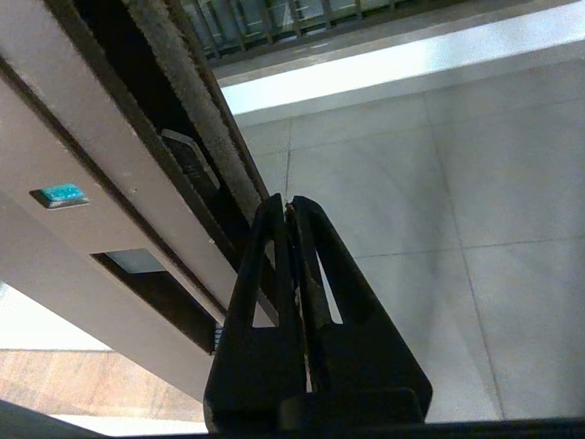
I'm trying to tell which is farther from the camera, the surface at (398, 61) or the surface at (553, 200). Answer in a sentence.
Of the surface at (398, 61) and the surface at (553, 200), the more remote from the camera is the surface at (398, 61).
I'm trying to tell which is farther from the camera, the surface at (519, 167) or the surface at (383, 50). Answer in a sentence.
Of the surface at (519, 167) and the surface at (383, 50), the more remote from the camera is the surface at (383, 50).
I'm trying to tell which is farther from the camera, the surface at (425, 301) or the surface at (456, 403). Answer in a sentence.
Of the surface at (425, 301) and the surface at (456, 403), the more remote from the camera is the surface at (425, 301).
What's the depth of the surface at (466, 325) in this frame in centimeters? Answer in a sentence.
The surface at (466, 325) has a depth from the camera of 104.5cm.
